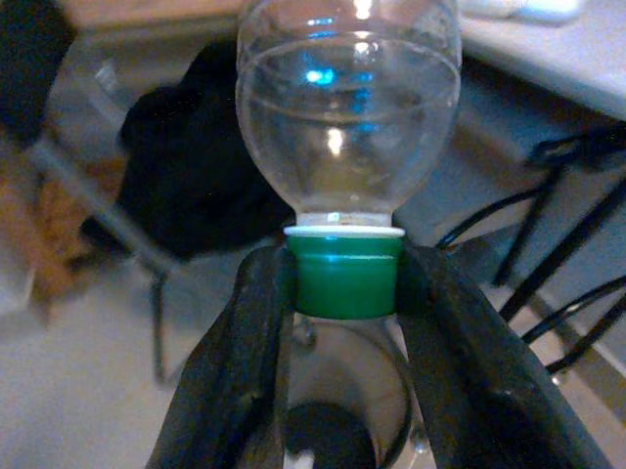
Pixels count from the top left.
The z-distance from the camera to the surface at (565, 28) is 33 cm.
Taking depth into account, the surface at (374, 98) and the surface at (262, 267) are 5 cm apart.
The distance separating the surface at (332, 239) and the surface at (613, 411) is roughly 95 cm.
A string stretched from the surface at (201, 210) to the surface at (565, 28) would measure 41 cm.
